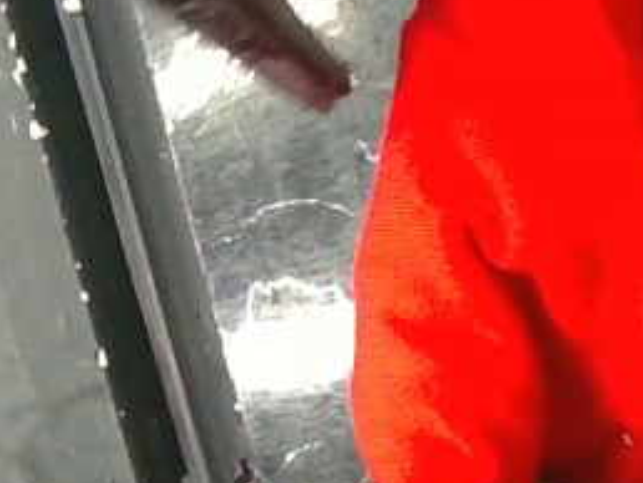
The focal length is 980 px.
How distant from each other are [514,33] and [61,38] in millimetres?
174

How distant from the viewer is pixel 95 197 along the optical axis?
258 mm

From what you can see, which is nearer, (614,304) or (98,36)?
(614,304)

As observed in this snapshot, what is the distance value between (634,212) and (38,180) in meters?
0.180

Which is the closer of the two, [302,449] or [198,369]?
[302,449]

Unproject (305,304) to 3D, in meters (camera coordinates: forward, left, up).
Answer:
(0.202, 0.003, -0.013)

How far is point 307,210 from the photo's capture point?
199 millimetres

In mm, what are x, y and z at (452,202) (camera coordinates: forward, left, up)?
(113, -15, 4)

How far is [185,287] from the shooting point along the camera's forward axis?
9.95 inches

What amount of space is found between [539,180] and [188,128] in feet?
0.399

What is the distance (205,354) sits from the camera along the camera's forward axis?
0.252 metres

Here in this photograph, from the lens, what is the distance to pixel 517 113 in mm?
112

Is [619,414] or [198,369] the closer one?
[619,414]

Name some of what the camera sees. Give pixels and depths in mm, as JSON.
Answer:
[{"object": "underwear", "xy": [574, 237], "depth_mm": 110}]

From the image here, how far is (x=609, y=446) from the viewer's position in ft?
0.386

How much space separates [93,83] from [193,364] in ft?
0.242

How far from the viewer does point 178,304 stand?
256 mm

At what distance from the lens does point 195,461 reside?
0.259 metres
